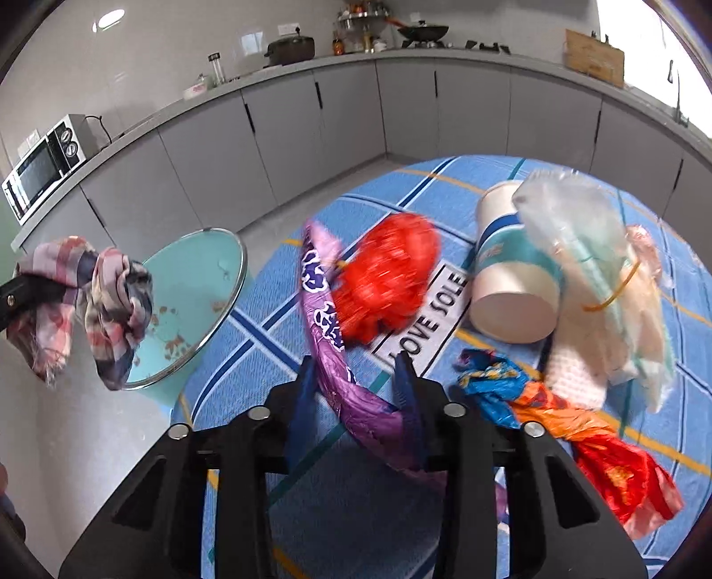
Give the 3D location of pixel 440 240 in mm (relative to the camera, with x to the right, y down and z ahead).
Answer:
(70, -41, 209)

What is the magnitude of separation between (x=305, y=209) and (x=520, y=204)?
4.755 feet

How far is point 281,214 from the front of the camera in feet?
4.640

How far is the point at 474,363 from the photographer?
4.65 inches

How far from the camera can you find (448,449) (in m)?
0.065

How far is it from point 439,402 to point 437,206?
0.647 ft

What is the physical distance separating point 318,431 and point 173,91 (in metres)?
1.782

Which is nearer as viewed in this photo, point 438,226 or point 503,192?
point 503,192

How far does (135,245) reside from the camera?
903 millimetres

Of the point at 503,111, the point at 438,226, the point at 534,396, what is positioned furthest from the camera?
the point at 503,111

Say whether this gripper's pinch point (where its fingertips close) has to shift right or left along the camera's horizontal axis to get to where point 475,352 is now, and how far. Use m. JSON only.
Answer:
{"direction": "right", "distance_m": 0.058}

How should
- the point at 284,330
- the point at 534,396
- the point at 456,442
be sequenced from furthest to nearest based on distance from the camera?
the point at 284,330 → the point at 534,396 → the point at 456,442

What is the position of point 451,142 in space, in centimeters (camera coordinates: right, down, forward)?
(53.8, -81.4, 126.6)

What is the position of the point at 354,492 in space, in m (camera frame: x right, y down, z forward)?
(0.001, 0.091, 0.101)

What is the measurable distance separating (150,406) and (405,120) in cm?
190.5

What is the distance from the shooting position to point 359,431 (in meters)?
0.106

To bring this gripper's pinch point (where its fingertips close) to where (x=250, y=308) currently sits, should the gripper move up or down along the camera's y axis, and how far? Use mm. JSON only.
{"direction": "up", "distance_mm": 25}

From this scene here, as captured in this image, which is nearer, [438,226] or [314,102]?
[438,226]

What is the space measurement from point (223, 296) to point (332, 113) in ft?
4.226

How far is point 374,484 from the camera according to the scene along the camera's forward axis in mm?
103

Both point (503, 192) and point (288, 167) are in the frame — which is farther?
point (288, 167)

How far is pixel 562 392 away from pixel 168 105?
6.042 ft

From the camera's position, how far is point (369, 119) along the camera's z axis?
4.655 feet

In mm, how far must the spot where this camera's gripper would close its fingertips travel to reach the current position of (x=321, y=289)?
43

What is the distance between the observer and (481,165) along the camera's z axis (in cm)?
27.9

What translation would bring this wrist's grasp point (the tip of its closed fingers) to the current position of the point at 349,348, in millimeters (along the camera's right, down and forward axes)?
(-2, -5, 27)

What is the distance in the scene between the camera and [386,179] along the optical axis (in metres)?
0.280
